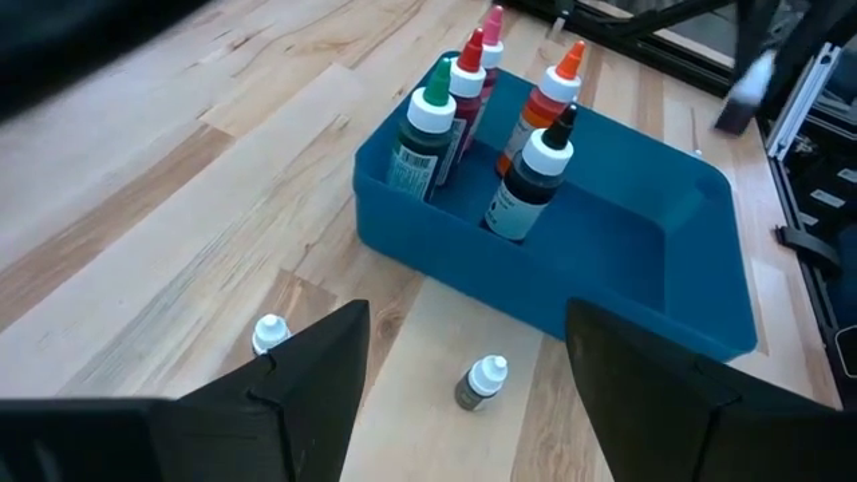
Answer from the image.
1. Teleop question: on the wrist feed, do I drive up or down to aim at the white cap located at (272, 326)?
Down
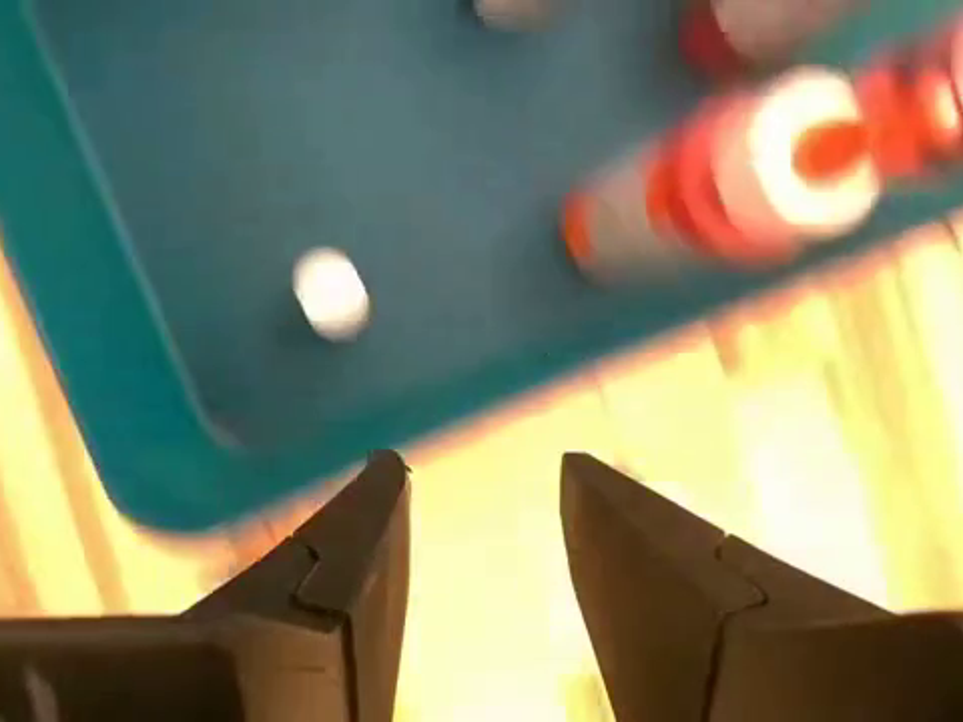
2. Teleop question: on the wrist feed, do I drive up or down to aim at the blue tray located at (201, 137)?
Up
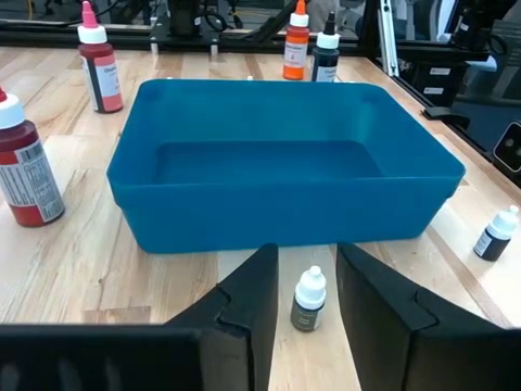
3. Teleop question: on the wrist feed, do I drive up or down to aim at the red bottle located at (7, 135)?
Up
